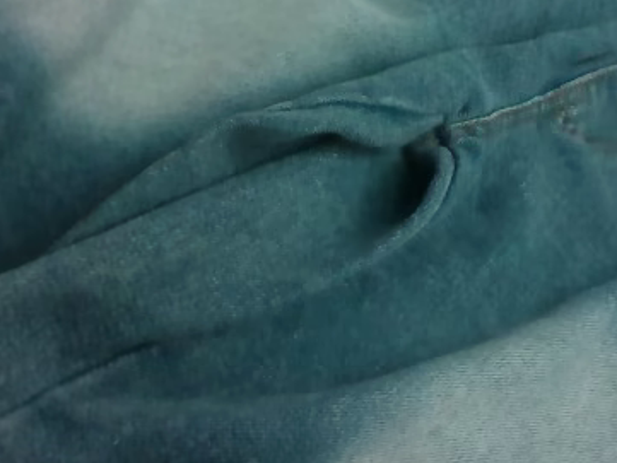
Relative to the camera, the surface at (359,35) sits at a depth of 36.2 centimetres.
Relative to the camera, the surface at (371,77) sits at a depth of 33.1 centimetres.
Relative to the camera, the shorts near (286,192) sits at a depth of 29.7 centimetres.
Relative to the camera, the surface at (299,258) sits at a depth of 29.4 centimetres.
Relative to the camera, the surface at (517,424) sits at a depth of 31.6 centimetres.
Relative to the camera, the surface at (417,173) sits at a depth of 34.4 centimetres.
